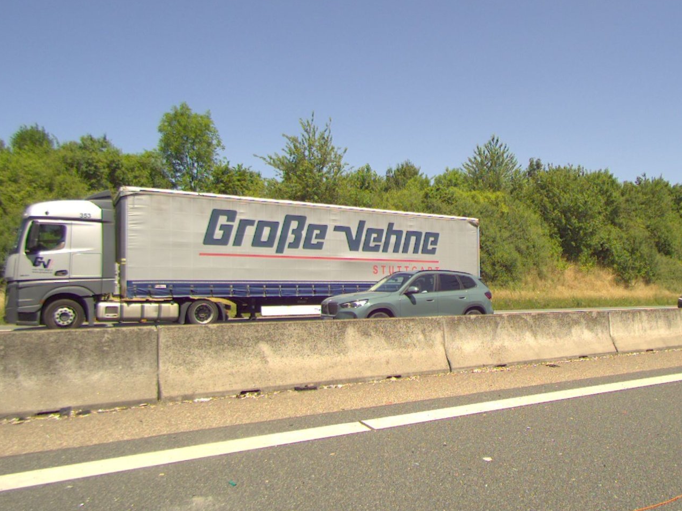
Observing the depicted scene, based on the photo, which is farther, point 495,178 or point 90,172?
point 495,178

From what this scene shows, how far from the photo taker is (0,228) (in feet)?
36.7

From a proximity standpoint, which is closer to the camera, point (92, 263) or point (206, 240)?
point (92, 263)

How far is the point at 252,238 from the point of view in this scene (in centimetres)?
1776

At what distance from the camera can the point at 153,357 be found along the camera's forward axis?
607 cm

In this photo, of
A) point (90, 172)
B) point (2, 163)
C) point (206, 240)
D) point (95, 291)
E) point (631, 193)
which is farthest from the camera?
point (631, 193)

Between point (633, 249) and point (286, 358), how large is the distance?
155 ft

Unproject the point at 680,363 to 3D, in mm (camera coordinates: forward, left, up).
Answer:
(8113, -5584, -1703)

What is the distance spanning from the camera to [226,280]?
17.3 m

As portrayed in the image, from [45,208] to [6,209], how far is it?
65 centimetres

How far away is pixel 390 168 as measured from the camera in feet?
166

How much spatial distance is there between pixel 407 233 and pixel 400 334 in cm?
1347

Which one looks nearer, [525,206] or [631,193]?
[525,206]

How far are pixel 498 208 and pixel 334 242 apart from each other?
25.8 m

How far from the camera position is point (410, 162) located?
5104 centimetres

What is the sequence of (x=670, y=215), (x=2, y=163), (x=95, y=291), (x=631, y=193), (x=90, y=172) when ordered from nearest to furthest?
(x=2, y=163)
(x=95, y=291)
(x=90, y=172)
(x=631, y=193)
(x=670, y=215)

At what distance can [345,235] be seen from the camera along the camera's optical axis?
63.4ft

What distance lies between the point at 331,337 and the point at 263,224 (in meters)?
11.4

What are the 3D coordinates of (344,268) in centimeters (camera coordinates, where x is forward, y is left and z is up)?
(1921, -17, -44)

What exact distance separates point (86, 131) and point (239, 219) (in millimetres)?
16777

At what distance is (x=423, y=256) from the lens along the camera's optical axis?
823 inches

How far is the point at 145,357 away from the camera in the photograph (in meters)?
6.04

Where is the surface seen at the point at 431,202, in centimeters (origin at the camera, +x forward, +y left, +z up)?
(3772, -661, 371)
